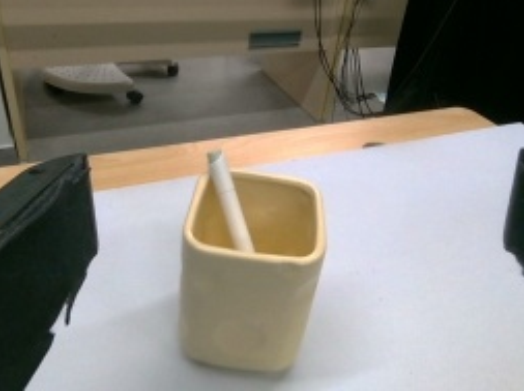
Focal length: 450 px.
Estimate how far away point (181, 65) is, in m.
2.273
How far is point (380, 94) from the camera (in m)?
2.042
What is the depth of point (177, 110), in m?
1.862
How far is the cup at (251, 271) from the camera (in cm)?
25.3
